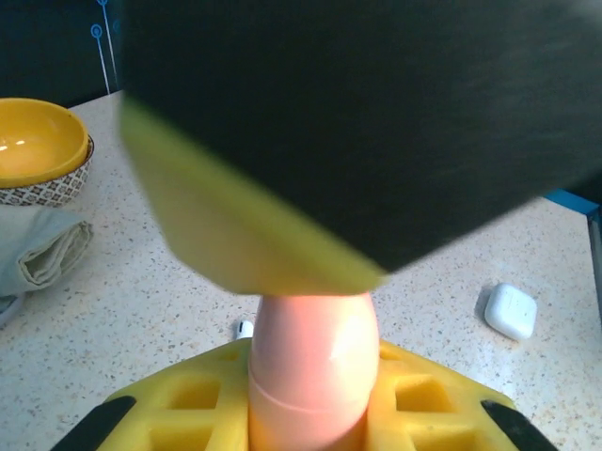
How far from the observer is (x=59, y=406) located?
9.61 inches

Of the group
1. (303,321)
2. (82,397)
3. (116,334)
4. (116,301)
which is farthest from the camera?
(116,301)

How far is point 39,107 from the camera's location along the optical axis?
35.5cm

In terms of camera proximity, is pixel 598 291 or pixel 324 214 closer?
pixel 324 214

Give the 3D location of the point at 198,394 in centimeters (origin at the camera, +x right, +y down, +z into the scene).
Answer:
(-1.9, 3.2, 6.8)

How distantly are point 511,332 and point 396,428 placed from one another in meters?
0.351

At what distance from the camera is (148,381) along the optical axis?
6.7 cm

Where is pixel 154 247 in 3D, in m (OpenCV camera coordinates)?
(-0.143, 0.022, 0.356)

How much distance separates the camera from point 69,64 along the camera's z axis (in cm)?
48.9

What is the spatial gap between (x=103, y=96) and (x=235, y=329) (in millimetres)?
450

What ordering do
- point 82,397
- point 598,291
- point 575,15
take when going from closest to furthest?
1. point 575,15
2. point 82,397
3. point 598,291

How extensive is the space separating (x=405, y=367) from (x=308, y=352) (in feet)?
0.080

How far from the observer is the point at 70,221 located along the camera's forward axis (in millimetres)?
295

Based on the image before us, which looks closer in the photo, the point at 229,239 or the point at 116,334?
the point at 229,239

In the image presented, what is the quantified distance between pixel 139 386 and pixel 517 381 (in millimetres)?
351

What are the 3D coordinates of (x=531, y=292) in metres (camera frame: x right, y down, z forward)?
(0.256, 0.075, 0.402)

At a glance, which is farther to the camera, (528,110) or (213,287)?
(213,287)

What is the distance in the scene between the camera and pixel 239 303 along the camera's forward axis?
32.7 centimetres

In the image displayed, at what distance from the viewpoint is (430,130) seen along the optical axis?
34 millimetres

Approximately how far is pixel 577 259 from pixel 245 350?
526 mm

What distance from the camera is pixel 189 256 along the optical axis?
0.201 ft

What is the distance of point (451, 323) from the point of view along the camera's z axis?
352mm

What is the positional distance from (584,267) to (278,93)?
550mm
